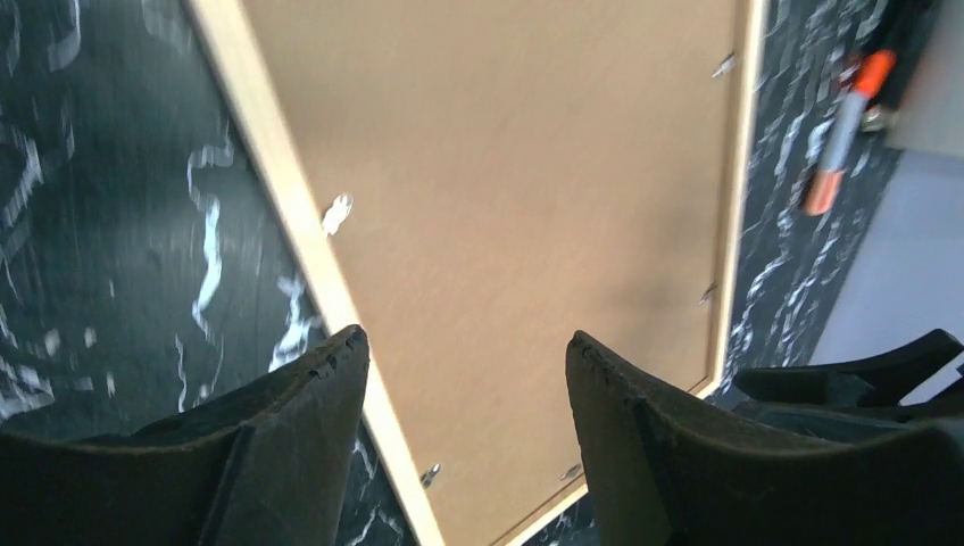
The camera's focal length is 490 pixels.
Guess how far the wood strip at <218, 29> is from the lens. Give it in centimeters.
17.3cm
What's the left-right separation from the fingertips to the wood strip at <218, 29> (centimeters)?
8.8cm left
